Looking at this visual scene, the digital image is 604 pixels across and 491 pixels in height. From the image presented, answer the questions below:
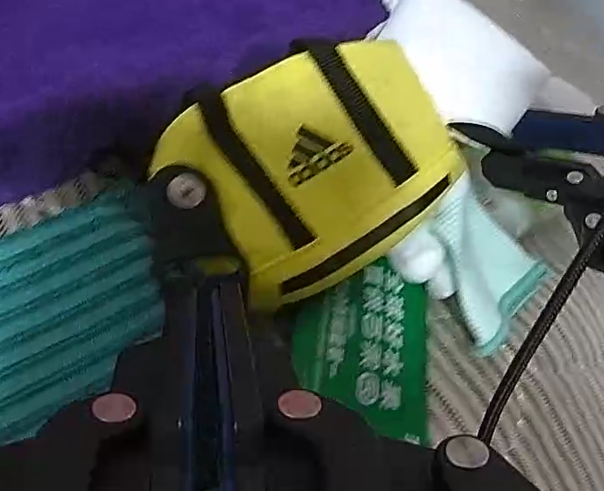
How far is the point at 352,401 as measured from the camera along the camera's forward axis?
0.164 meters

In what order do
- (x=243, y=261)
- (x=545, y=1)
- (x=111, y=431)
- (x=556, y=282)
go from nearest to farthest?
(x=111, y=431), (x=243, y=261), (x=556, y=282), (x=545, y=1)

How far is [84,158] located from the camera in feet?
0.556

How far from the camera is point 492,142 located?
22.8cm

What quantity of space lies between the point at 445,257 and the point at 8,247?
5.89 inches

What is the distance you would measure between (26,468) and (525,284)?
20.9 cm

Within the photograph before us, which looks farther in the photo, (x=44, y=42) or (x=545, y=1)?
(x=545, y=1)

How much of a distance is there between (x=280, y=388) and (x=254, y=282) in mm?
72

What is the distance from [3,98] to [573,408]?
0.893ft

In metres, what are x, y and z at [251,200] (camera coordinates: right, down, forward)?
(-0.016, -0.014, 0.168)

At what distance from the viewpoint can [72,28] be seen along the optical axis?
203 millimetres

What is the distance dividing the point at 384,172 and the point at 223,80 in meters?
0.065

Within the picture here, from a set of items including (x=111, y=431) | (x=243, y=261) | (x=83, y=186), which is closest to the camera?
(x=111, y=431)

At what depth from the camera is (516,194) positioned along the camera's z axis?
9.42 inches

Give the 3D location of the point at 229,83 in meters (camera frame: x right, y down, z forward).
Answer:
(-0.025, -0.057, 0.182)

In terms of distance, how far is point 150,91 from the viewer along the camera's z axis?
167mm

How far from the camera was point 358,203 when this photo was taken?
0.595 feet

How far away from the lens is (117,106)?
0.532 feet

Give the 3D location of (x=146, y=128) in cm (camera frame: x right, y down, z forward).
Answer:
(-5.4, -4.0, 18.0)

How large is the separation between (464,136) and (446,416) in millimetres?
119

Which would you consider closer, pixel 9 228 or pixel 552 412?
pixel 9 228

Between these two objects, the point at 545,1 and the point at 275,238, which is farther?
the point at 545,1

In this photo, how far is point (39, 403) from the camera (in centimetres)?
12.1
